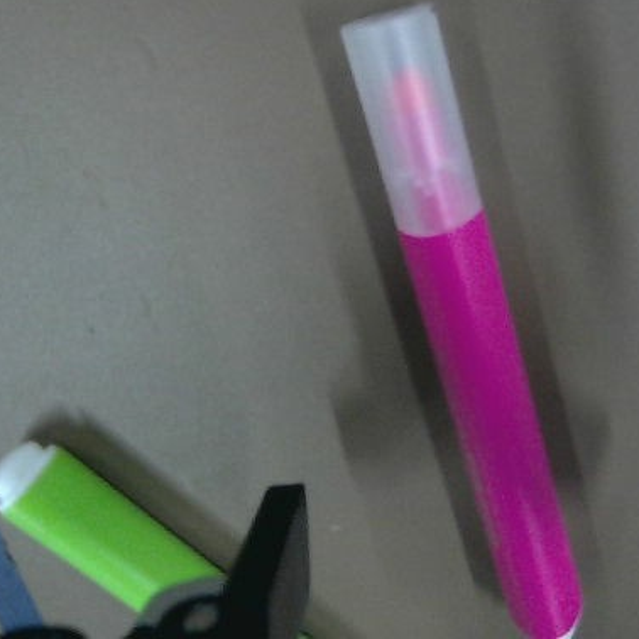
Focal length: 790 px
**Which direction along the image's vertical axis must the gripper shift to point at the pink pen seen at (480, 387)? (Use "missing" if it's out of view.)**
up

